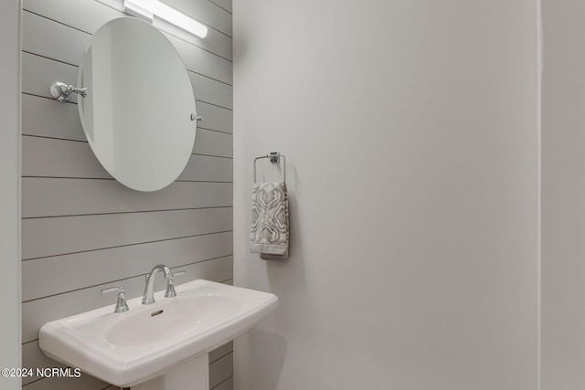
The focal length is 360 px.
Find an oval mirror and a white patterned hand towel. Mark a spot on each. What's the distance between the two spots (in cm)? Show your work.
Oval mirror: pixel (136, 103), depth ≈ 148.5 cm
White patterned hand towel: pixel (270, 221), depth ≈ 167.6 cm
Offset across the image ≈ 73.6 cm
Depth offset = 167.6 - 148.5 = 19.1 cm
Straight-line distance = √(offset across the image² + depth offset²) = √(73.6² + 19.1²) = 76.0 cm
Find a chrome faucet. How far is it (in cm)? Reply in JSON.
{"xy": [151, 283], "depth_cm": 143.6}
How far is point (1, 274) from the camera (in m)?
0.707
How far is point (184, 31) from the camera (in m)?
1.687
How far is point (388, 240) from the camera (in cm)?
147.8
